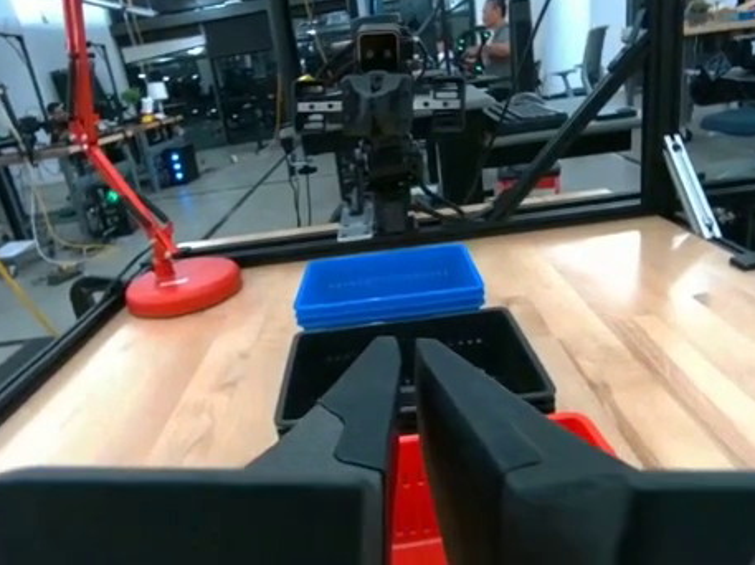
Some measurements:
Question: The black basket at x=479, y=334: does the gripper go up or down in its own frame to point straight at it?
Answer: down

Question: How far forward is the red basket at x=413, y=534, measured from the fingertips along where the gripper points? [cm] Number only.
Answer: 10.6

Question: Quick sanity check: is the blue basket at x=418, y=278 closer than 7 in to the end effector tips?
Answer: no

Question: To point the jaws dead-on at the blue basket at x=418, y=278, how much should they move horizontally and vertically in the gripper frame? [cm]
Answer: 5.1 to the right and 12.8 down

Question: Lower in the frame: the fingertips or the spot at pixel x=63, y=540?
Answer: the spot at pixel x=63, y=540

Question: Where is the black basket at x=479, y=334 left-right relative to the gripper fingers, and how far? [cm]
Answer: 7.9 to the right

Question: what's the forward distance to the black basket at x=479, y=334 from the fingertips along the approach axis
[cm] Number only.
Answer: 25.1

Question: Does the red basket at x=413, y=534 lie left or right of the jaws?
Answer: right

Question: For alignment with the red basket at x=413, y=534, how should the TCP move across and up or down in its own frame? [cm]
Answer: 1.9 to the right and 15.5 down

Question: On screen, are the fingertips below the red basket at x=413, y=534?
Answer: no

